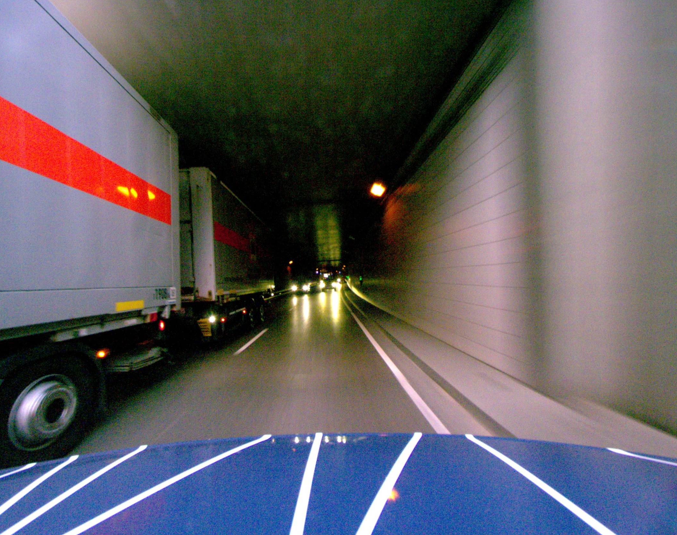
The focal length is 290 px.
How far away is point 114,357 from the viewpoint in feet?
12.9

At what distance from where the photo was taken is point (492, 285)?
13.7 ft

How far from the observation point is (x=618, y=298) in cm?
246

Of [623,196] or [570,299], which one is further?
[570,299]

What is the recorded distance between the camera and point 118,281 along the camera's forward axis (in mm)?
3084

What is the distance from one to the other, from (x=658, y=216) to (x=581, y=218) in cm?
61

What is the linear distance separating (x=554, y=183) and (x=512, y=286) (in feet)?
4.13

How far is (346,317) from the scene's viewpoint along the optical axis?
12.2 metres

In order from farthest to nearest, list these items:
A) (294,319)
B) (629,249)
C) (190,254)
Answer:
(294,319) → (190,254) → (629,249)

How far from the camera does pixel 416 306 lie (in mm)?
7734

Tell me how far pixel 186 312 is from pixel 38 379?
428 cm

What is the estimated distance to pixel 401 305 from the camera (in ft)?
30.6

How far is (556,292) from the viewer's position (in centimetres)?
306

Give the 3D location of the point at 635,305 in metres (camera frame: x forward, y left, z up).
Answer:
(2.34, -2.22, -0.30)

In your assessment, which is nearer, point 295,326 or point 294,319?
point 295,326

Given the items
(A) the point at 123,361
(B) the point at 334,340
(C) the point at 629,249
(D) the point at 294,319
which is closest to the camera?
(C) the point at 629,249

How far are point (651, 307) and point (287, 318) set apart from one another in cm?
1158

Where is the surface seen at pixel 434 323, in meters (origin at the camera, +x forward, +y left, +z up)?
(6.53, -2.08, -1.25)

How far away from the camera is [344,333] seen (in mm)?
8781

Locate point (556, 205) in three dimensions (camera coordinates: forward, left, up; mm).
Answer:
(3019, -2079, 585)

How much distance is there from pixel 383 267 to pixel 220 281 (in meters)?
7.10

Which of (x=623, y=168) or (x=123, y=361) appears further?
(x=123, y=361)

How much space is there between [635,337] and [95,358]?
17.9ft
